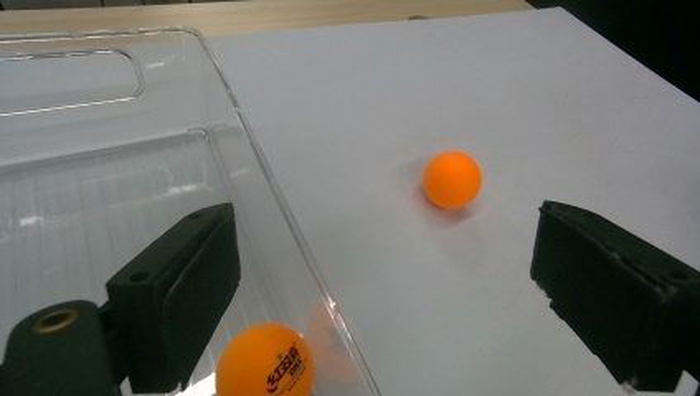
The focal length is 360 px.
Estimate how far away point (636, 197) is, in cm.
31.6
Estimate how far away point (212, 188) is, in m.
0.230
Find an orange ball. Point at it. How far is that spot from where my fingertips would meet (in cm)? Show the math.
Where the fingertips would meet: pixel (380, 221), depth ~ 11.4 cm
Orange ball: pixel (453, 174), depth ~ 23.6 cm
Forward = object depth - fingertip depth = 23.6 - 11.4 = 12.2 cm
Right of the fingertips ~ 5.8 cm
Down from the fingertips ~ -2.3 cm
Straight-line distance = sqrt(forward**2 + right**2 + down**2) = sqrt(12.2**2 + 5.8**2 + (-2.3)**2) = 13.7 cm
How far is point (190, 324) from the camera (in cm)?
6.9
